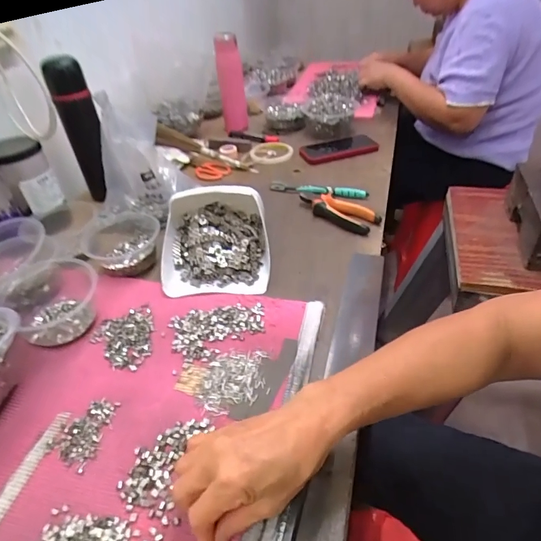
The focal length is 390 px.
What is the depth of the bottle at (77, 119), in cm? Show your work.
Opposite edges: (46, 57), (104, 201)
Actual size across the line of sight ≈ 28.2 cm
Size in pixels = sqrt((104 - 46)^2 + (201 - 57)^2) = 155 px
Distance from the camera = focal length * actual size / size in pixels = 390 * 28.2 / 155 = 71.0 cm
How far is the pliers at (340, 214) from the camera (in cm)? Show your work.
Opposite edges: (299, 195), (378, 224)
Actual size across the line of sight ≈ 14.4 cm
Size in pixels = sqrt((378 - 299)^2 + (224 - 195)^2) = 84 px
Distance from the camera = focal length * actual size / size in pixels = 390 * 14.4 / 84 = 66.9 cm
